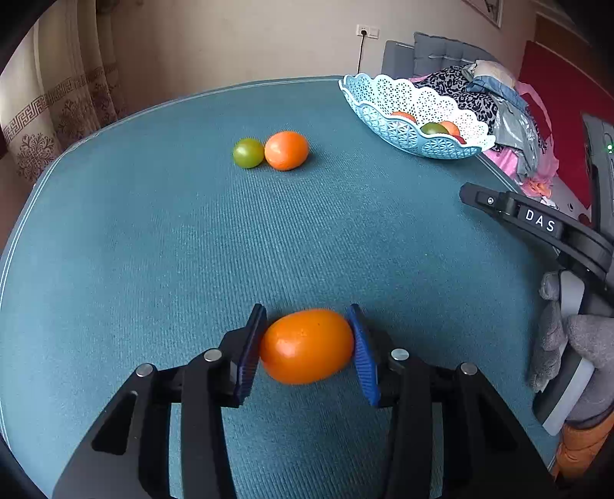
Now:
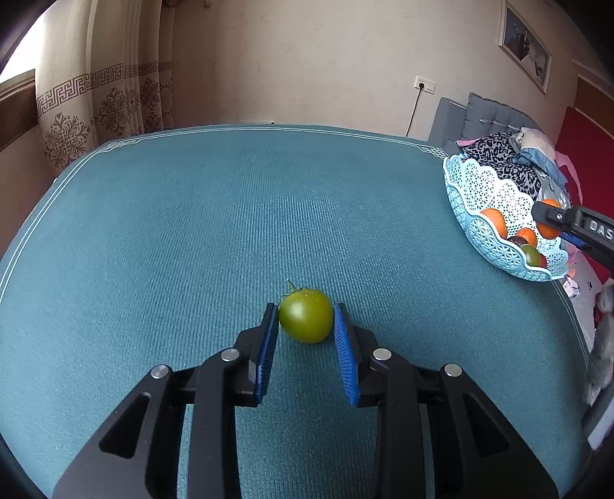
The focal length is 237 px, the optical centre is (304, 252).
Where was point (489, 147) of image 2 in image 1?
[442, 80]
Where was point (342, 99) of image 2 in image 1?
[285, 59]
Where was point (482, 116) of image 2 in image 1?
[431, 53]
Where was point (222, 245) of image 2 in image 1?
[161, 175]
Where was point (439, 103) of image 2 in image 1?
[386, 47]
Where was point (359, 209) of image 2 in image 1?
[269, 130]
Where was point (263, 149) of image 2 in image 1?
[196, 110]
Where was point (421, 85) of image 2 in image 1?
[363, 32]
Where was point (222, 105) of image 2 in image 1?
[170, 89]
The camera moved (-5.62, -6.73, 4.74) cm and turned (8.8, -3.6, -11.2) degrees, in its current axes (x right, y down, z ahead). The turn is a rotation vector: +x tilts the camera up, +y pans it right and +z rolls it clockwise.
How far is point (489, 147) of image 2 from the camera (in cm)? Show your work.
In image 1: (442, 80)
Lens distortion: too large to triangulate
Estimated depth ≈ 110.1 cm
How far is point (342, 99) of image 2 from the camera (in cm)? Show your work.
In image 1: (285, 59)
Lens distortion: too large to triangulate
Estimated depth ≈ 119.0 cm
